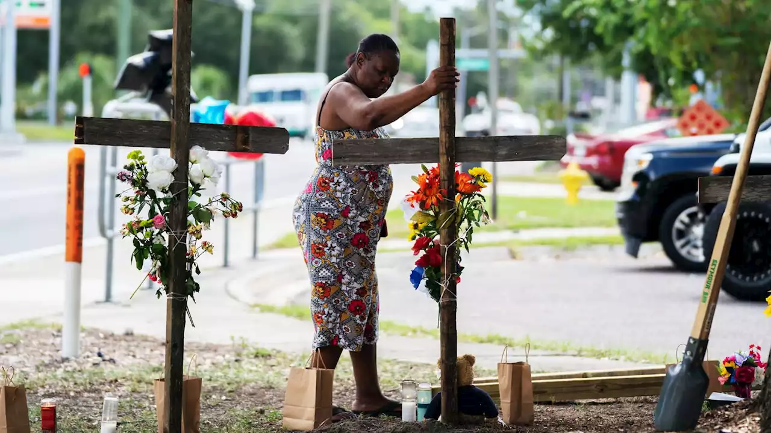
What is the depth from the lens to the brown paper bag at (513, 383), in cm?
1013.4
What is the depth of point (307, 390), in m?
9.953
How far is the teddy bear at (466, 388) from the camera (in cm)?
975.0
